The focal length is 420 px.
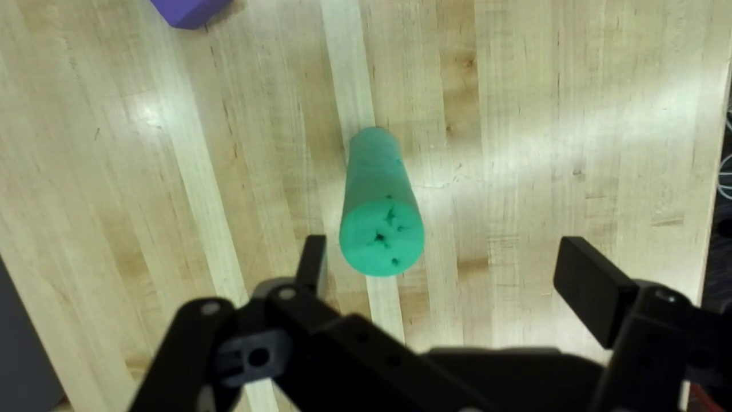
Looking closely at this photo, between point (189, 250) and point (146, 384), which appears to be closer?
point (146, 384)

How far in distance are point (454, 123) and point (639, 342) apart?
0.249 m

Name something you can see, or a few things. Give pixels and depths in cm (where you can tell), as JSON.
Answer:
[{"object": "green cylinder", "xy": [381, 237], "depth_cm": 18.6}, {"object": "purple block", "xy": [191, 10]}]

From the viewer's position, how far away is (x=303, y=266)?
131 mm

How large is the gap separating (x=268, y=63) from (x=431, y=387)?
0.932 ft

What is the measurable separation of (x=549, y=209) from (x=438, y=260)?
9.9 cm

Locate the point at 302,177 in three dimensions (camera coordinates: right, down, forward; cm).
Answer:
(-5.2, -2.3, 33.8)

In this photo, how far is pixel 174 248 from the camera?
0.360 meters

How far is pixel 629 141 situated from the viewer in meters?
0.322

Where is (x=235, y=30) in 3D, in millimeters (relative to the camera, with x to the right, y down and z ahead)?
(-94, -126, 301)

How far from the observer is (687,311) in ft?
0.358

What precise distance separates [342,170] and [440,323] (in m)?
0.167

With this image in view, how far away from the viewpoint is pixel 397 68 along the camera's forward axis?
30.8 centimetres

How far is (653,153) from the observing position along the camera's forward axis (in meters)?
0.324

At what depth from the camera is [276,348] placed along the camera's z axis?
0.370 feet

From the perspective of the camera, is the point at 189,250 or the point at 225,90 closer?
the point at 225,90

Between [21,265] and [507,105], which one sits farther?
[21,265]

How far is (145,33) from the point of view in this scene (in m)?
0.302
